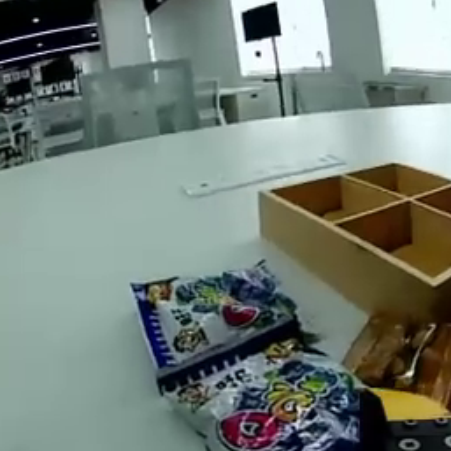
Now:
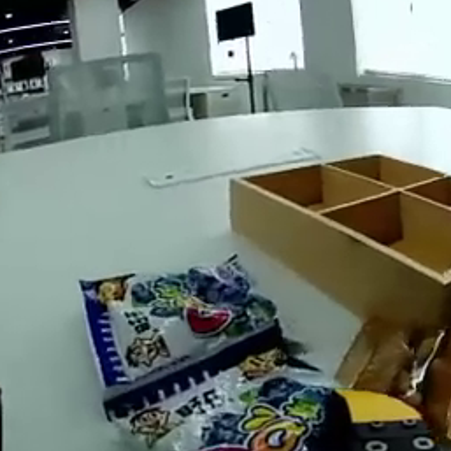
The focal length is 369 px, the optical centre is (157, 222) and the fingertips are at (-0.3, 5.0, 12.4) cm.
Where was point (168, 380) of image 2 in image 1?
[207, 362]
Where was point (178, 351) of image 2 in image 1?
[215, 340]
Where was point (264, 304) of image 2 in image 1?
[285, 302]
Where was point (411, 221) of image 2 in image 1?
[420, 228]
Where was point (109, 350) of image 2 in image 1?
[159, 339]
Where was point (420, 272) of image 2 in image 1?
[413, 276]
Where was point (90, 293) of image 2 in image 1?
[140, 294]
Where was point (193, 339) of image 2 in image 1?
[228, 330]
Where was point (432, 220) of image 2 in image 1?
[435, 227]
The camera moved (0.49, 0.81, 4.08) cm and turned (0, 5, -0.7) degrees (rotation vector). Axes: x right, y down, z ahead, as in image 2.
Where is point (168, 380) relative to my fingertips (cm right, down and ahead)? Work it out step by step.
Same point in image 1: (207, 362)
Lens distortion: noticeable, but triangulation still works here
Corrected for the turn = (207, 362) rotated by (0, -5, 0.7) degrees = (173, 361)
Shift in y = 361 - 380 = -19 px
Pixels from centre = 361 - 222 = 139 px
Depth = (focal length * move down - pixels from centre * move ahead) / shift = (369 * 0.81 - 139 * 4.08) / (-19) = (298.89 - 567.12) / (-19) = -268.23 / (-19) = 14.1 cm
Right of the camera ~ 0.5 cm
Down from the camera ~ 6.4 cm
From the fingertips = (right, down, depth) - fingertips = (0.5, 6.4, 14.1) - (-0.3, 5.0, 12.4) = (0.8, 1.4, 1.7) cm
Between the fingers? no
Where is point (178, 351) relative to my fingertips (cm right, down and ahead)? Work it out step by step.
Same point in image 1: (215, 340)
Lens distortion: small
Corrected for the turn = (215, 340) rotated by (0, -5, 0.7) degrees = (181, 339)
Shift in y = 339 - 351 = -12 px
Pixels from centre = 339 - 222 = 117 px
Depth = (focal length * move down - pixels from centre * move ahead) / shift = (369 * 0.81 - 117 * 4.08) / (-12) = (298.89 - 477.36) / (-12) = -178.47 / (-12) = 14.9 cm
Right of the camera ~ 0.9 cm
Down from the camera ~ 5.4 cm
From the fingertips = (right, down, depth) - fingertips = (0.9, 5.4, 14.9) - (-0.3, 5.0, 12.4) = (1.2, 0.4, 2.5) cm
Between the fingers? no
